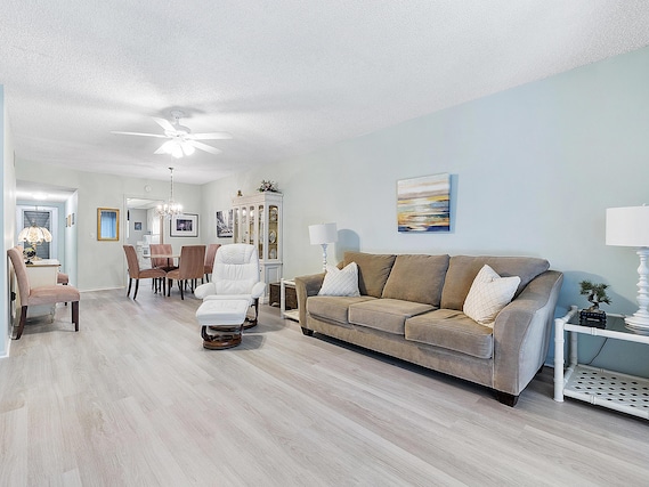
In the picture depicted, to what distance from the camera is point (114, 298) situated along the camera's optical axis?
565cm

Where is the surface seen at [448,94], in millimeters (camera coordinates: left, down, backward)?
(-1151, -1388, -3038)

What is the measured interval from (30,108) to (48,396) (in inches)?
115

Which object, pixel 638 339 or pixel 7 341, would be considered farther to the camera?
pixel 7 341

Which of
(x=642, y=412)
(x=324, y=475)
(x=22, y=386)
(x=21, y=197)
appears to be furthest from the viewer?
(x=21, y=197)

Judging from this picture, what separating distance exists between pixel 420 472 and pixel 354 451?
0.33 m

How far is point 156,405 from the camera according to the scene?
80.9 inches

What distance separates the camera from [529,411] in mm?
2085

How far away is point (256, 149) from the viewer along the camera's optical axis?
192 inches

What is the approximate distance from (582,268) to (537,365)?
2.91 feet

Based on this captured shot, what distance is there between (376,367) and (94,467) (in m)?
1.96

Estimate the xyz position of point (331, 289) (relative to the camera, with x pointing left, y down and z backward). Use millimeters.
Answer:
(-70, 496, -3528)

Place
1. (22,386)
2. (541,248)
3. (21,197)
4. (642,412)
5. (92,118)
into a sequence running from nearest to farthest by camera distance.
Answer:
(642,412), (22,386), (541,248), (92,118), (21,197)

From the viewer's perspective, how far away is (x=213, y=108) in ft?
10.9

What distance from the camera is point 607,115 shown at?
251cm

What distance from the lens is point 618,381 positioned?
7.60 feet

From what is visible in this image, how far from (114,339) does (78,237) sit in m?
4.16

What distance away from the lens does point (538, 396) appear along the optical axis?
2.28 meters

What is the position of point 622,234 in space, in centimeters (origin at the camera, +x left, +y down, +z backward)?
(-182, -6, -203)

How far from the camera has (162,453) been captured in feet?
5.26

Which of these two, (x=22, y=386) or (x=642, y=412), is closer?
(x=642, y=412)

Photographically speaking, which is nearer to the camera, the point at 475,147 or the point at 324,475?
the point at 324,475

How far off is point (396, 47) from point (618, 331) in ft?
7.80
